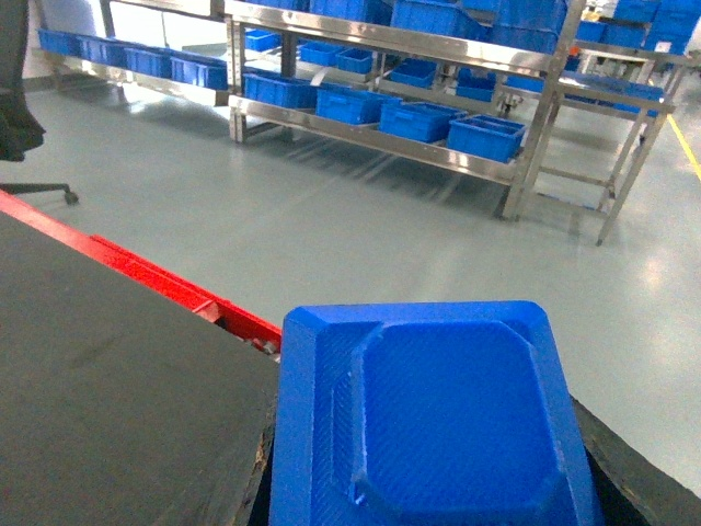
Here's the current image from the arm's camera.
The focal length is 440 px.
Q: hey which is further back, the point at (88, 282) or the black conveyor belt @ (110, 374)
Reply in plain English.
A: The point at (88, 282) sits farther back.
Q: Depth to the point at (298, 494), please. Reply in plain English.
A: That's 6 cm.
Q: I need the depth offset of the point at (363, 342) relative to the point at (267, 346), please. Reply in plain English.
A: Looks like -40 cm.
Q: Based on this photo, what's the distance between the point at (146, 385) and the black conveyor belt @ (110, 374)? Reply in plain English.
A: My estimate is 4 cm.
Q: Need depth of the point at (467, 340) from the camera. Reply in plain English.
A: Its depth is about 7 cm.
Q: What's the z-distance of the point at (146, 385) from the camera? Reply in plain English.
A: About 39 cm.
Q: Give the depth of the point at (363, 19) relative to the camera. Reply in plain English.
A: I'd estimate 233 cm.
